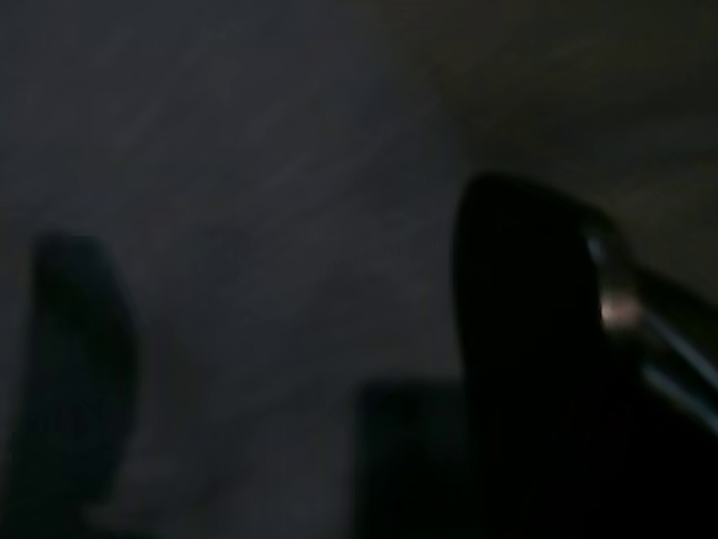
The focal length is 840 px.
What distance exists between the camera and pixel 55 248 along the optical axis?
151 millimetres

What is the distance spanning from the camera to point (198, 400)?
14.8 cm

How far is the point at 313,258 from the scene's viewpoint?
0.149m

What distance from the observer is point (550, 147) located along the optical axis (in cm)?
14.9

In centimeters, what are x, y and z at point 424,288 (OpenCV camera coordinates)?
(1.0, 0.3, 14.8)

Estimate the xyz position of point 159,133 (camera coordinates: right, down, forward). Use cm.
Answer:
(-3.7, -2.5, 15.2)

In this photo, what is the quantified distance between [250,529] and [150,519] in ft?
0.060

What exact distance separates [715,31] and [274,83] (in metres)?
0.072

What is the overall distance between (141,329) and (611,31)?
95mm

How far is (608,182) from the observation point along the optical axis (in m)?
0.149

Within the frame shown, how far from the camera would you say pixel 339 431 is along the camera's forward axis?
5.78 inches

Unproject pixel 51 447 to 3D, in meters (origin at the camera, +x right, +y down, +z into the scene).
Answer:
(-0.057, 0.033, 0.148)

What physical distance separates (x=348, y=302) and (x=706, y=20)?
7.4 cm

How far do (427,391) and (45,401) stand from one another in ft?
0.228

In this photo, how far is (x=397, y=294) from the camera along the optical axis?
0.486 feet

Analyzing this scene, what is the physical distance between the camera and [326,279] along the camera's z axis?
14.9 cm

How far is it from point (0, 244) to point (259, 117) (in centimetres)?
5.4

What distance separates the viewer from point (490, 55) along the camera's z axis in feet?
0.495
